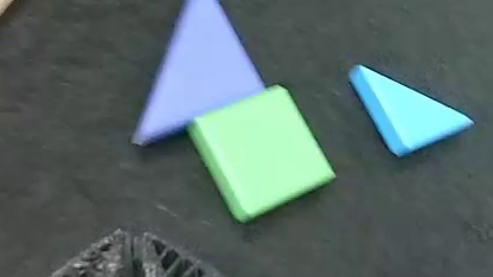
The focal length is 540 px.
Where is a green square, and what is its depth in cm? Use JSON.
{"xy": [261, 150], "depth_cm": 17.2}
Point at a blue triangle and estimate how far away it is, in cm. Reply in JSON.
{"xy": [403, 114], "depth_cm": 19.4}
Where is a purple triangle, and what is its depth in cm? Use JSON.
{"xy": [198, 62], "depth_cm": 17.8}
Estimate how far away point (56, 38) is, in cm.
17.5
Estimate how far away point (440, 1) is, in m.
0.226
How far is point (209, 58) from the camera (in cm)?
18.0
